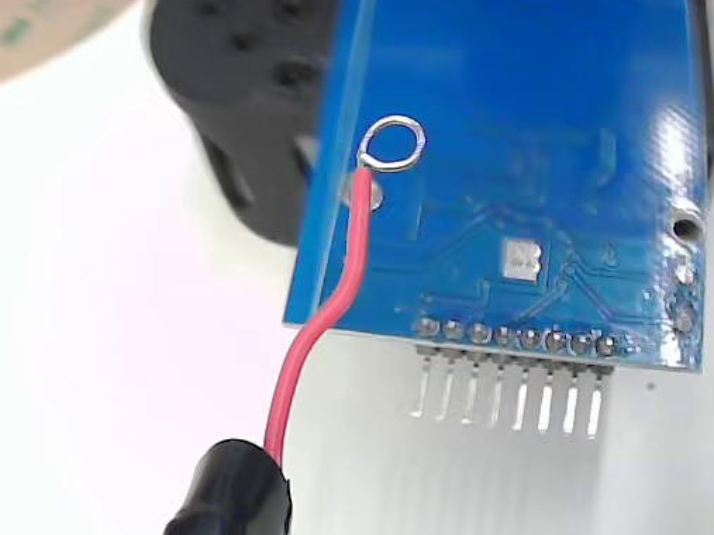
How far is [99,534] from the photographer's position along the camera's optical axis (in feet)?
0.84

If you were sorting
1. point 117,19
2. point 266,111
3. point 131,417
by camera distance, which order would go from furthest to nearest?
1. point 117,19
2. point 131,417
3. point 266,111

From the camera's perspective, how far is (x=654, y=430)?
241 millimetres

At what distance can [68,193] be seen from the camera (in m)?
0.31

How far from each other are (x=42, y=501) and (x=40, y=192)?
0.11m

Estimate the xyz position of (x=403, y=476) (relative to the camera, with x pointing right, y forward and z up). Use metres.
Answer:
(0.012, 0.249, -0.055)

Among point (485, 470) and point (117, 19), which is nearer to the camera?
point (485, 470)

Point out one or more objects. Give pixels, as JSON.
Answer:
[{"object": "thick black sleeve", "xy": [221, 524]}]

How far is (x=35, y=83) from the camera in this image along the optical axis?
33.3 centimetres

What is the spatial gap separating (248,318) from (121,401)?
0.147 ft

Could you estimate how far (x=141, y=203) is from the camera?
0.30 metres

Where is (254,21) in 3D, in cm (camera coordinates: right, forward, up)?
(-2.5, 22.8, 6.0)

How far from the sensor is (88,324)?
287 mm

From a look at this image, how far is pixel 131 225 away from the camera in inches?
11.74

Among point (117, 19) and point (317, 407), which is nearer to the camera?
point (317, 407)

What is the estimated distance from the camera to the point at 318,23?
0.738ft

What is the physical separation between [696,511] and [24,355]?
203 millimetres

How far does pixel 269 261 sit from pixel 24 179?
0.10m
